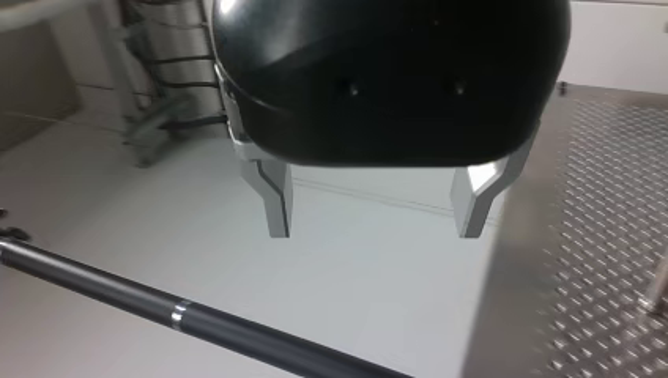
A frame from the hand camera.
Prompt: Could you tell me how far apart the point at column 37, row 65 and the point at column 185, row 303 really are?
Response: 2.17 metres or so.

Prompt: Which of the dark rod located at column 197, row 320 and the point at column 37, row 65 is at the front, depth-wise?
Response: Looks like the dark rod located at column 197, row 320.

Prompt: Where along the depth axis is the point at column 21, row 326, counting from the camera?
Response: Estimated at 1.37 metres.

